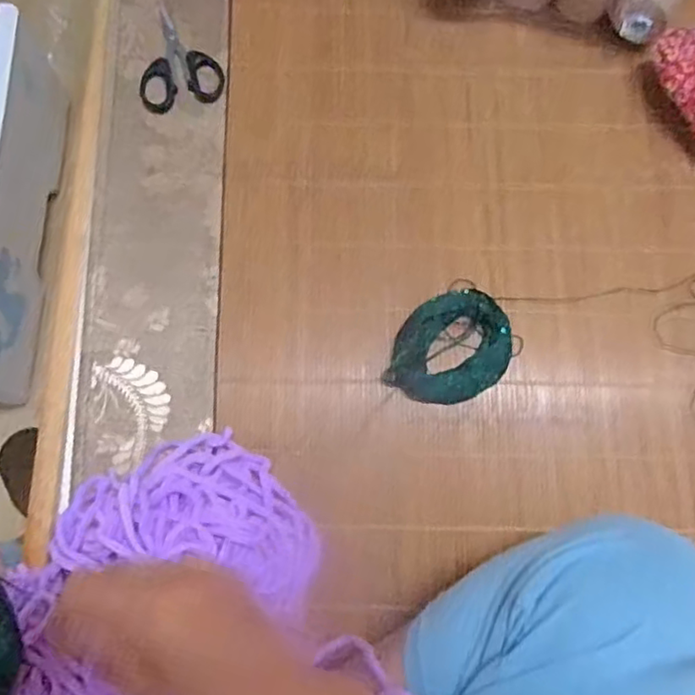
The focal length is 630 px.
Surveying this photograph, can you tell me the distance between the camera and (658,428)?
533mm

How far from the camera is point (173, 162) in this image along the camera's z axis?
22.69 inches

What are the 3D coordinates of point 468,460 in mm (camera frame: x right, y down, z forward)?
(100, 94, 526)

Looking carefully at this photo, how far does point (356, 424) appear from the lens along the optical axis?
53.0 centimetres

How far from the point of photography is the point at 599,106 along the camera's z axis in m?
0.59

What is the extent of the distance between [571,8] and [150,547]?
590 mm

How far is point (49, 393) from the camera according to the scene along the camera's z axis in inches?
20.97

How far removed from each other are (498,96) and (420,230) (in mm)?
157

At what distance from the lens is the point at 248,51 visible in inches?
23.73

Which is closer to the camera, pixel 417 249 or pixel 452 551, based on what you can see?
pixel 452 551

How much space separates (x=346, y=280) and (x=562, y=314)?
190mm

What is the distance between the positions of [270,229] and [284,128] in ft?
0.33

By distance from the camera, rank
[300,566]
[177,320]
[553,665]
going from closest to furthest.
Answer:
[553,665] → [300,566] → [177,320]

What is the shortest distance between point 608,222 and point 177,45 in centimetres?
43.4

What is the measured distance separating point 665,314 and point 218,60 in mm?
472

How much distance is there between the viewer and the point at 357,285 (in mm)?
554

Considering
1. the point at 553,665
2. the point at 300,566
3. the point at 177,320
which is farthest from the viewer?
the point at 177,320

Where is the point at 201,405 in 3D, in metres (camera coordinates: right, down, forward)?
(-0.123, 0.049, 0.531)

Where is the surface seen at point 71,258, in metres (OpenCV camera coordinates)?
(-0.249, -0.081, 0.566)

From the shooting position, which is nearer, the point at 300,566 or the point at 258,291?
the point at 300,566

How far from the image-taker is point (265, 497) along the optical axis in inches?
19.06

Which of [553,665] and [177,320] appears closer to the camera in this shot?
[553,665]

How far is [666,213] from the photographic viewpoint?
0.57 meters
